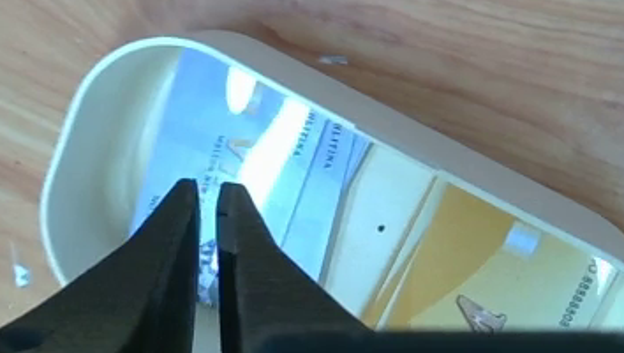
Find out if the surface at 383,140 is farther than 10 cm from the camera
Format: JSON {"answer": true}
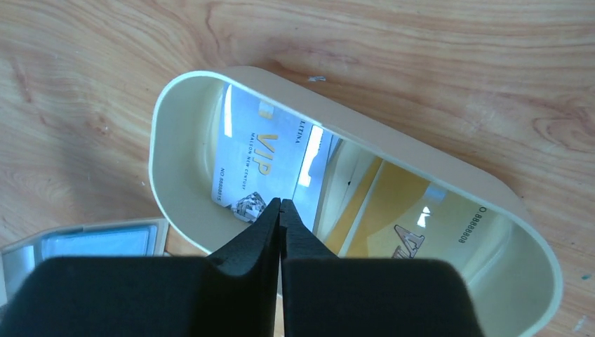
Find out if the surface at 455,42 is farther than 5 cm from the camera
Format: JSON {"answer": true}
